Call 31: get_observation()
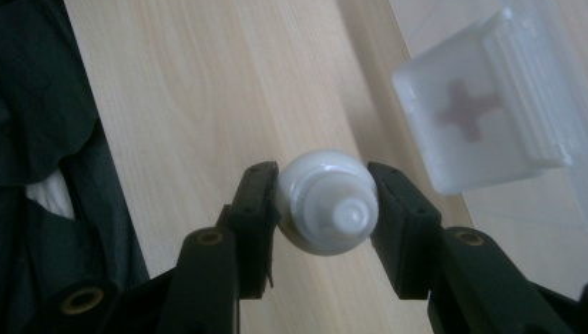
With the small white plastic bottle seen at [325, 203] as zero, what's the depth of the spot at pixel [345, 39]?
about 13.1 centimetres
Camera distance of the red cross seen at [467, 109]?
about 14.3 centimetres
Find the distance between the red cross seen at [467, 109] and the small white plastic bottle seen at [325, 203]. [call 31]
about 10.2 centimetres
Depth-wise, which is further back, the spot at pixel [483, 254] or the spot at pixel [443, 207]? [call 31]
the spot at pixel [443, 207]
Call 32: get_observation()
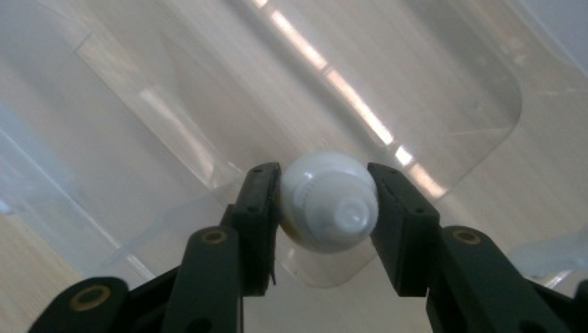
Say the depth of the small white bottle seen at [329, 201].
about 8.0 centimetres
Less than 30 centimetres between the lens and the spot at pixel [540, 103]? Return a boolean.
true
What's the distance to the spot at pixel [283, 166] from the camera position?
about 18.1 centimetres
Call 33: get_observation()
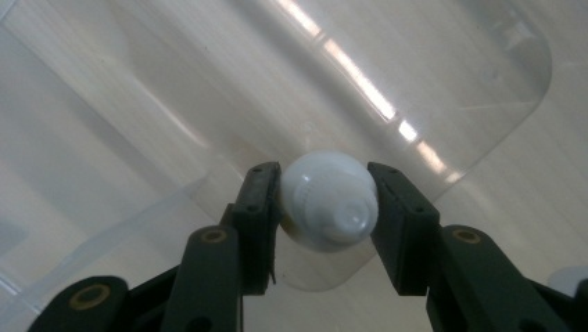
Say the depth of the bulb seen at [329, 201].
about 8.0 centimetres
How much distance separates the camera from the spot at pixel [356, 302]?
about 16.9 centimetres
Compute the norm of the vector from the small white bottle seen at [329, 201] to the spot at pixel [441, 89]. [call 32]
about 13.4 centimetres
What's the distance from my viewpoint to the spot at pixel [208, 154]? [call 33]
about 15.6 centimetres
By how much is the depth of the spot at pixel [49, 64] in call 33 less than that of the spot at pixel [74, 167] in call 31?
13.3 centimetres
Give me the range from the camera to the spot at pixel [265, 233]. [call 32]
about 7.5 centimetres
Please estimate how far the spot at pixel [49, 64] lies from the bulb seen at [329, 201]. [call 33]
about 16.1 centimetres
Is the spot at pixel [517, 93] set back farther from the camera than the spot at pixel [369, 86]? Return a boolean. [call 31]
false
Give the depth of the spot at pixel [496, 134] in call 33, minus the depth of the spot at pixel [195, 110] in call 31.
-5.9 centimetres
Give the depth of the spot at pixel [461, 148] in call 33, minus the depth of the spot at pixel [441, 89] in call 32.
-2.3 centimetres
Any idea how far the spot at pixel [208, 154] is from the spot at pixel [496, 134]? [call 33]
about 14.7 centimetres
